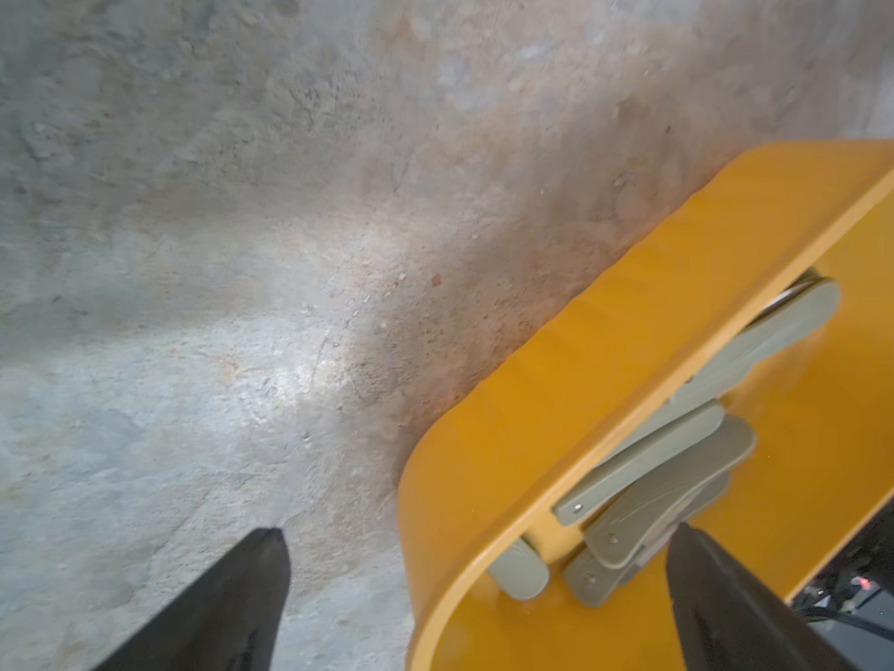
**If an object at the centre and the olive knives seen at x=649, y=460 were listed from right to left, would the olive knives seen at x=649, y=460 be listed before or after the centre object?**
Before.

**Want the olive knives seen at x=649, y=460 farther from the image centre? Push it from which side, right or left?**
Left.

